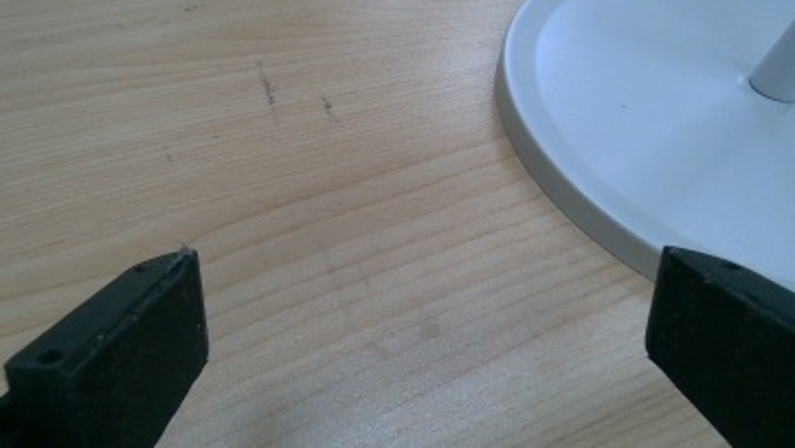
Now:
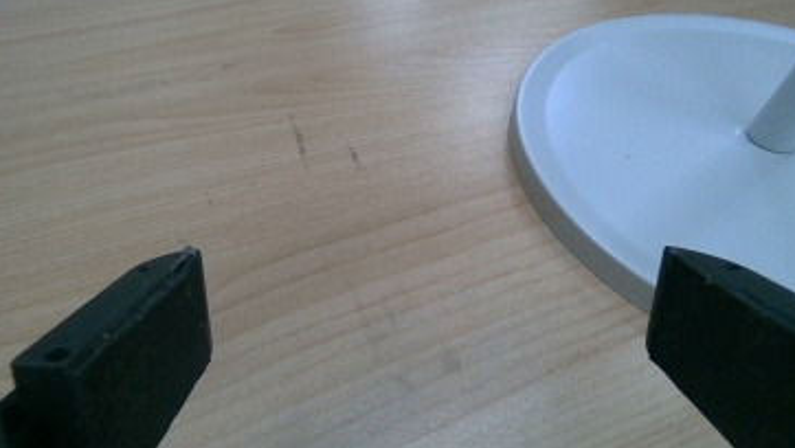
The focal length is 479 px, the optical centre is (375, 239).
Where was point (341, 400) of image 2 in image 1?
[310, 369]
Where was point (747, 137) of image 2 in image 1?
[750, 85]
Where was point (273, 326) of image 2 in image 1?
[237, 290]
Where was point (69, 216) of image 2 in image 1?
[12, 173]
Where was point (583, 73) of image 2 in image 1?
[576, 17]
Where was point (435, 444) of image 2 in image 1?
[411, 415]
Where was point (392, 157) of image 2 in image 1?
[368, 107]
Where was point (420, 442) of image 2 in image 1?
[395, 412]
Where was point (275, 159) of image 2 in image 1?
[241, 110]
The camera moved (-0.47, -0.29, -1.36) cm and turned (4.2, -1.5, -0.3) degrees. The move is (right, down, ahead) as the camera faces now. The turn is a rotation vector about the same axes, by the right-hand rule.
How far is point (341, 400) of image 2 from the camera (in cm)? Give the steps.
Same point in image 1: (310, 369)
Lens distortion: small
With the camera's turn undone = (310, 369) rotated by (-4.2, 1.5, 0.3) degrees = (321, 407)
Shift in x = 321 - 341 = -20 px
Pixels from centre = 321 - 375 = -54 px
Depth = (focal length * move right - pixels from centre * move ahead) / shift = (479 * (-0.47) - (-54) * (-1.36)) / (-20) = (-225.13 - 73.44) / (-20) = -298.57 / (-20) = 14.9 cm
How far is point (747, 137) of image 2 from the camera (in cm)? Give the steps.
Same point in image 1: (750, 85)
Lens distortion: small
With the camera's turn undone = (750, 85) rotated by (-4.2, 1.5, 0.3) degrees = (763, 122)
Shift in x = 763 - 747 = 16 px
Pixels from centre = 763 - 375 = 388 px
Depth = (focal length * move right - pixels from centre * move ahead) / shift = (479 * (-0.47) - 388 * (-1.36)) / 16 = (-225.13 - (-527.68)) / 16 = 302.55 / 16 = 18.9 cm
